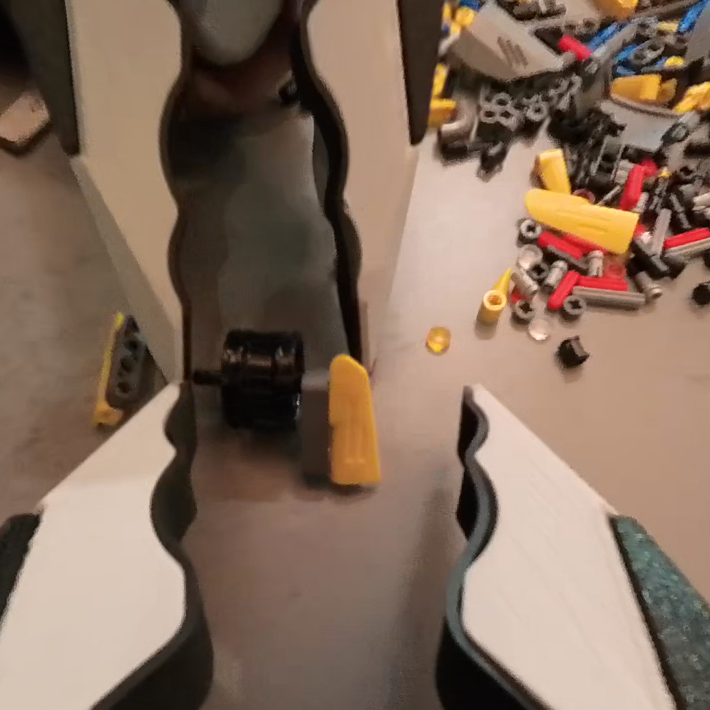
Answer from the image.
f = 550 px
**Question:** What's the depth of the surface at (x=551, y=64) in this frame in mm? Digits only.
**Answer:** 239

**Question:** Is it the surface at (x=251, y=451) or the surface at (x=379, y=691) that's farther from the camera?
**Answer:** surface at (x=251, y=451)

**Question:** Now determine: the surface at (x=524, y=684) or the surface at (x=271, y=605), which is farther from the camera?
**Answer:** surface at (x=271, y=605)

**Question:** What's the depth of the small yellow-grey beam near (x=122, y=371) in this frame in mm? Digits only.
**Answer:** 167

